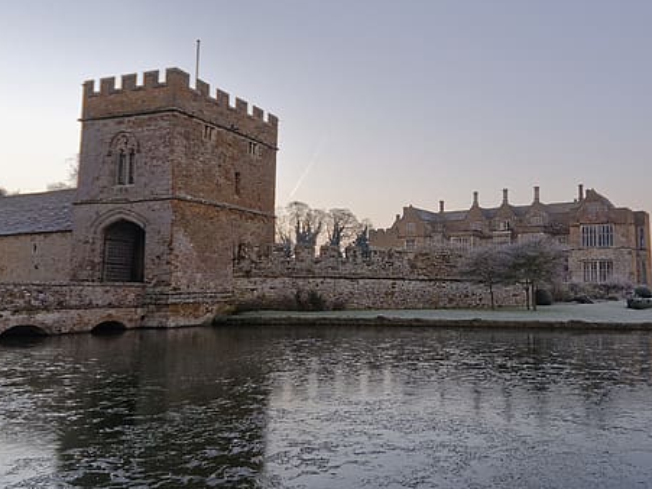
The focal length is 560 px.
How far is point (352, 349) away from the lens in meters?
14.7

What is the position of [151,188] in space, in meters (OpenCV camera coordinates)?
(-6.52, -2.20, 23.52)

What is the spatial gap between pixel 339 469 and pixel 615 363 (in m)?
7.75

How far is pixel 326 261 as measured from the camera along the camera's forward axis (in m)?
28.2

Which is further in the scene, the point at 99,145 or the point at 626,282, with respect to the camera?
the point at 626,282

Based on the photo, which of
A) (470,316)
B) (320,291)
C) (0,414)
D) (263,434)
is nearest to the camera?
(263,434)

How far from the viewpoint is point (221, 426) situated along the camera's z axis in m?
6.79

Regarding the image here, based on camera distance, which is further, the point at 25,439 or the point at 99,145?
the point at 99,145

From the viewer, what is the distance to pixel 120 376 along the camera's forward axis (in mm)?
10808

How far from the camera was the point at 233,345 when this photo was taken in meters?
16.1

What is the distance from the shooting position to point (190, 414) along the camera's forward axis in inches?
295

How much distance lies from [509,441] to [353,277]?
75.1ft

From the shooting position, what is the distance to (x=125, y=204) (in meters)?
24.2

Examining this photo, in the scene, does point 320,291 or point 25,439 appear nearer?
point 25,439

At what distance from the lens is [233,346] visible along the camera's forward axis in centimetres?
1566

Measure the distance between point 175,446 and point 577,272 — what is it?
4762 cm

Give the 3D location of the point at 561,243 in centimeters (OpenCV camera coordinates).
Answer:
(2197, 2, 4859)

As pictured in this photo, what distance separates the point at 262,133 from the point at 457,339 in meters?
15.8

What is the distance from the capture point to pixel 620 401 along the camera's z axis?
23.3 feet

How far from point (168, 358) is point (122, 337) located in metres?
6.51

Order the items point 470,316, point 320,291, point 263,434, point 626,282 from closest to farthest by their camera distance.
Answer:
point 263,434 < point 470,316 < point 320,291 < point 626,282

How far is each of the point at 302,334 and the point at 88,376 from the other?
354 inches

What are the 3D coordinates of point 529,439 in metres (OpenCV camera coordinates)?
(2.16, 2.05, 5.63)
